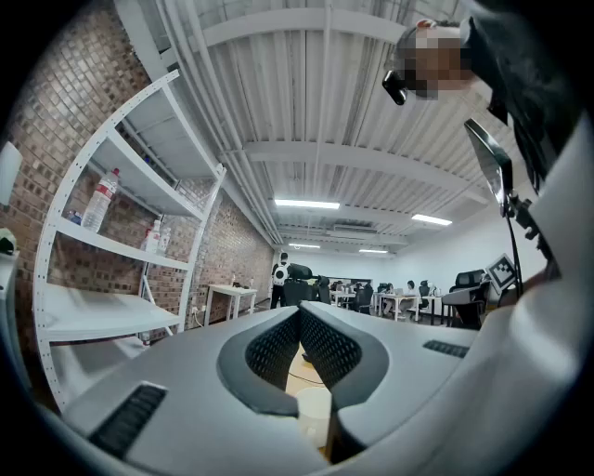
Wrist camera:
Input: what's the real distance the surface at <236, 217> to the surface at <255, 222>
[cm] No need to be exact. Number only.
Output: 93
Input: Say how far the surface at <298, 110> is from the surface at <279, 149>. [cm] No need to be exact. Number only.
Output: 57
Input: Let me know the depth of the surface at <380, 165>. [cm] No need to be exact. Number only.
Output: 169
